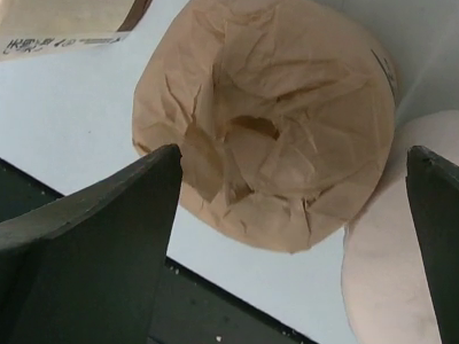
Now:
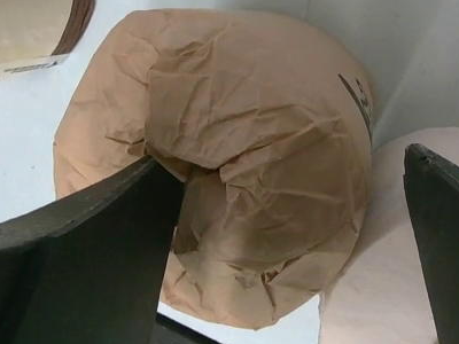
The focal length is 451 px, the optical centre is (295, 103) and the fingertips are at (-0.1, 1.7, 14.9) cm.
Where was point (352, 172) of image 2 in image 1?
[379, 120]
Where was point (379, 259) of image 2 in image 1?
[397, 199]
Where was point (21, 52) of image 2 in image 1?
[95, 25]
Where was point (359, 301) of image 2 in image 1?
[379, 235]
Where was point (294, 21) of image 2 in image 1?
[333, 9]
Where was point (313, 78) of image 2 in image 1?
[352, 44]
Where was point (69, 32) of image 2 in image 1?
[133, 12]
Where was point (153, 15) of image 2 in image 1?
out of view
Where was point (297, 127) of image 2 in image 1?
[339, 77]
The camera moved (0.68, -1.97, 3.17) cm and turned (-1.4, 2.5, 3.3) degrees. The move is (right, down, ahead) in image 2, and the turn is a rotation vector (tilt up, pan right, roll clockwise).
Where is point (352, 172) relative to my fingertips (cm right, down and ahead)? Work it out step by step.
In image 1: (379, 120)
Lens distortion: small
Without the rotation = (379, 120) rotated by (1.4, -2.5, -3.3) degrees = (359, 105)
Disparity in y = 105 - 172 = -67 px
Pixels from centre = 105 - 103 = 2 px
Depth = (focal length * move down - pixels from centre * move ahead) / disparity = (451 * (-1.97) - 2 * 3.17) / (-67) = (-888.47 - 6.34) / (-67) = -894.81 / (-67) = 13.4 cm
Right of the camera = (x - centre x) * depth / focal length = (352 - 295) * 13.4 / 451 = 1.7 cm
Down from the camera = (y - centre y) * depth / focal length = (172 - 103) * 13.4 / 451 = 2.1 cm
Offset = (right, down, depth) - fingertips = (1.7, 2.1, 13.4) - (-0.1, 1.7, 14.9) = (1.8, 0.4, -1.5) cm
Is that point where the fingertips would close? maybe
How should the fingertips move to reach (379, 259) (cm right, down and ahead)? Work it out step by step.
In image 1: (397, 199)
Lens distortion: small
Without the rotation = (397, 199) rotated by (1.4, -2.5, -3.3) degrees = (381, 181)
Disparity in y = 181 - 259 = -78 px
Pixels from centre = 181 - 103 = 78 px
Depth = (focal length * move down - pixels from centre * move ahead) / disparity = (451 * (-1.97) - 78 * 3.17) / (-78) = (-888.47 - 247.26) / (-78) = -1135.73 / (-78) = 14.6 cm
Right of the camera = (x - centre x) * depth / focal length = (379 - 295) * 14.6 / 451 = 2.7 cm
Down from the camera = (y - centre y) * depth / focal length = (259 - 103) * 14.6 / 451 = 5.1 cm
Offset = (right, down, depth) - fingertips = (2.7, 5.1, 14.6) - (-0.1, 1.7, 14.9) = (2.8, 3.4, -0.3) cm
Is that point where the fingertips would close? no
